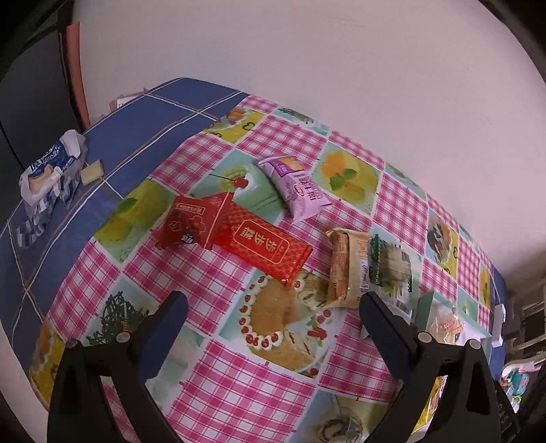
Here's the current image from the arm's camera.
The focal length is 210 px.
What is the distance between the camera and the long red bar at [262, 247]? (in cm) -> Approximately 22.9 cm.
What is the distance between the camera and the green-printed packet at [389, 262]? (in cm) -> Approximately 24.4 cm.
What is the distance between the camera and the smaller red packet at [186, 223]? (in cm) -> Approximately 18.6 cm.
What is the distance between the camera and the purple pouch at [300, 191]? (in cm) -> Approximately 25.0 cm.
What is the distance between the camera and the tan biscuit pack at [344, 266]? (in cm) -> Approximately 21.8 cm.
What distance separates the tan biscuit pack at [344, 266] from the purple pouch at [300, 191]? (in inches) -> Approximately 4.1 in.
